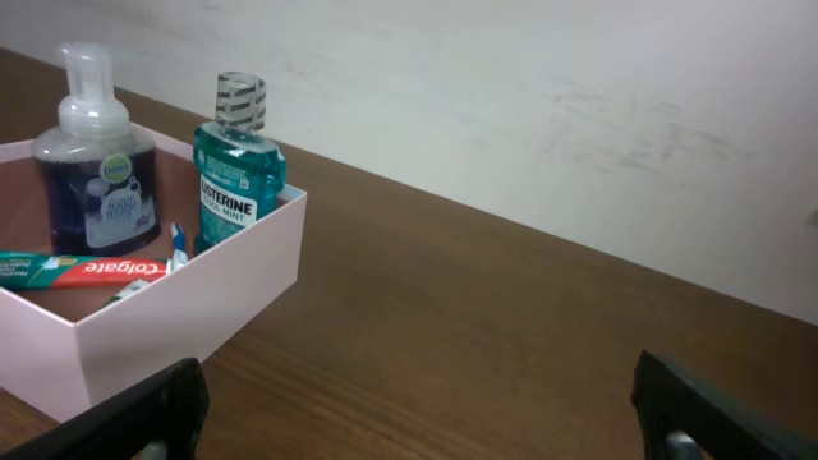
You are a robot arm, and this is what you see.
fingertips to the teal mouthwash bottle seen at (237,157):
24.3 centimetres
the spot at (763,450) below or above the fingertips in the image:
Below
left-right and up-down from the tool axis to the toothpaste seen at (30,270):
Left 27.2 centimetres / down 7.9 centimetres
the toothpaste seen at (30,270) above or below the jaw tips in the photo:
Above
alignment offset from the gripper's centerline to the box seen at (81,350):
Left 15.0 centimetres / down 5.9 centimetres
